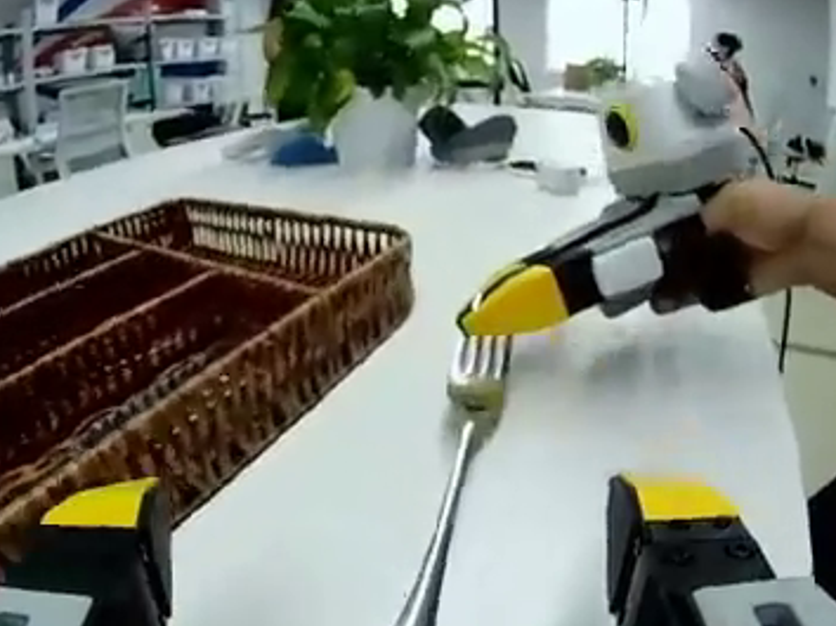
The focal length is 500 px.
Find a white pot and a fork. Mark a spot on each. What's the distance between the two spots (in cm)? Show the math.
White pot: pixel (374, 131), depth ≈ 72.9 cm
Fork: pixel (473, 372), depth ≈ 22.7 cm
Gap across the image ≈ 26.5 cm
Depth gap = 72.9 - 22.7 = 50.2 cm
Total distance = √(gap across the image² + depth gap²) = √(26.5² + 50.2²) = 56.8 cm
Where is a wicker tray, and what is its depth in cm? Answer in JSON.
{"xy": [147, 348], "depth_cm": 24.4}
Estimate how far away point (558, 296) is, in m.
0.22
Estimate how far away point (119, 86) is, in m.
2.10
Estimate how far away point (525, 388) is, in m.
0.24
